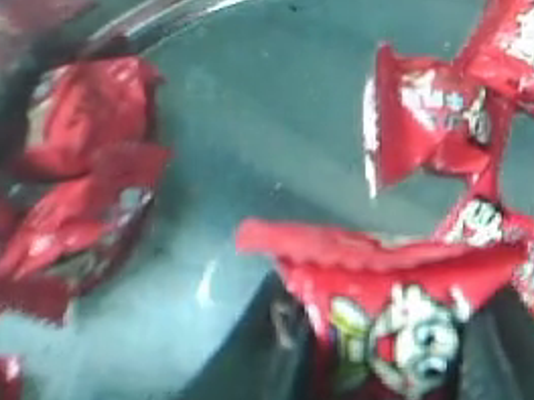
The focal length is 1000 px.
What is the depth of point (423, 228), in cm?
22.4
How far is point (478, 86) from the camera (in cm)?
21.6
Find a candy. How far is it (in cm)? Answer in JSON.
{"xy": [88, 106], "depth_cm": 20.3}
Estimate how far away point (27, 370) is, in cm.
21.1
